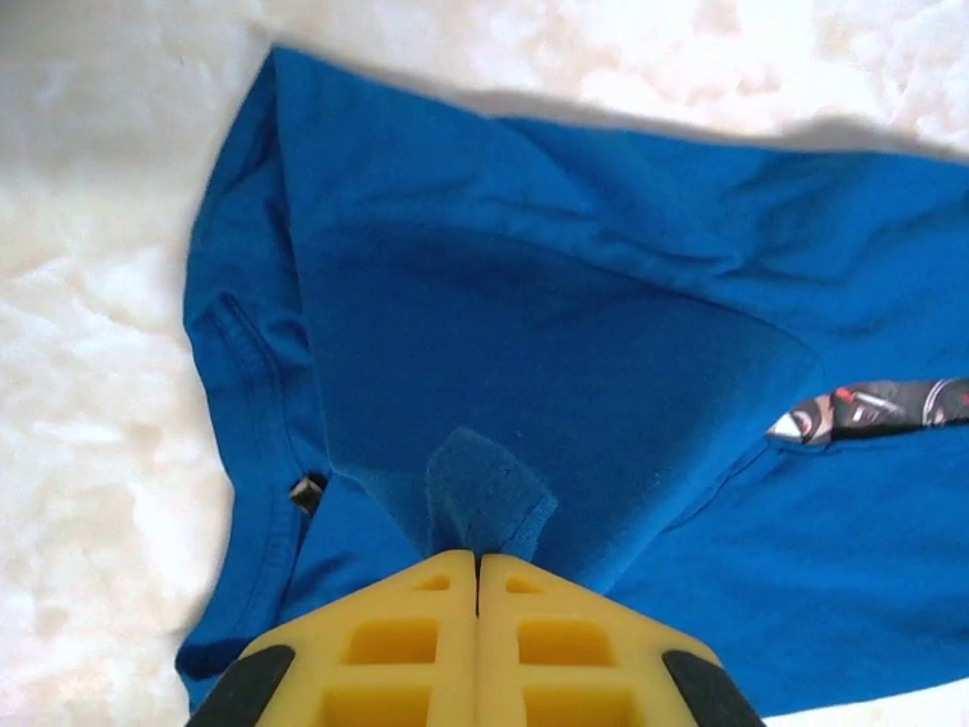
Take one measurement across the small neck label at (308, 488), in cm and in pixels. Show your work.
Actual size ≈ 1.4 cm
Edges: (300, 506), (316, 474)
Apparent size = √((316 - 300)² + (506 - 474)²) = 36 px
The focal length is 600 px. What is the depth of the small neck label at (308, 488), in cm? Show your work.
Distance = focal length × actual size / apparent size = 600 × 1.4 / 36 = 23.3 cm
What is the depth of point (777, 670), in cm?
26.2
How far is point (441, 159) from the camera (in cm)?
21.2
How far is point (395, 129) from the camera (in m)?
0.211
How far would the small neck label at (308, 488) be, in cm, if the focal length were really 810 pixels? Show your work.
Distance = focal length × actual size / apparent size = 810 × 1.4 / 36 = 31.5 cm
